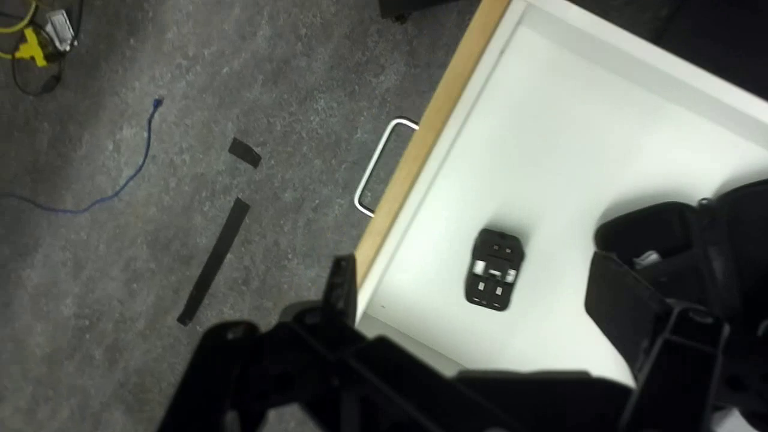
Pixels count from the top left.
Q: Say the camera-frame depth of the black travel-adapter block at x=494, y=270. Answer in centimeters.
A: 46.4 centimeters
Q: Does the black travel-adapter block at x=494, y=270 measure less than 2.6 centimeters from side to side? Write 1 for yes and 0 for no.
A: 0
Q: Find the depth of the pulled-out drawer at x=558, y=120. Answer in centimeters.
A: 45.2 centimeters
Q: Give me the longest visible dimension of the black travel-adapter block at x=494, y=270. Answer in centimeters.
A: 8.3 centimeters
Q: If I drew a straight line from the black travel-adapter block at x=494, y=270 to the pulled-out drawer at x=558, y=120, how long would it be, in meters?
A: 0.168 meters
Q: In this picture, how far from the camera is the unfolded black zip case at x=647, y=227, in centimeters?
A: 44.7 centimeters
